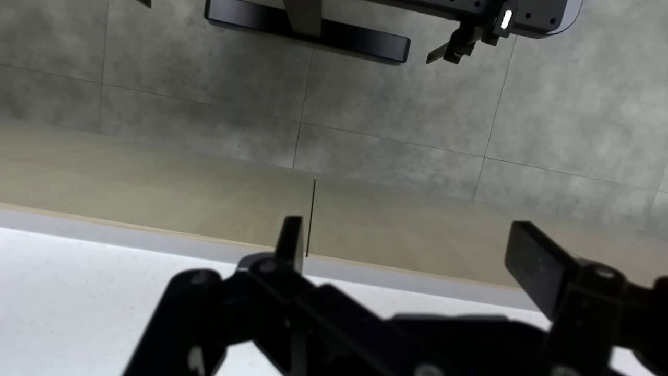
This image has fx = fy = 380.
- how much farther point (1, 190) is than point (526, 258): 30.8 cm
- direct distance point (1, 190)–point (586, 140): 136.1 cm
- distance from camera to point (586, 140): 115.8 cm
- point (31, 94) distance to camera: 107.1 cm
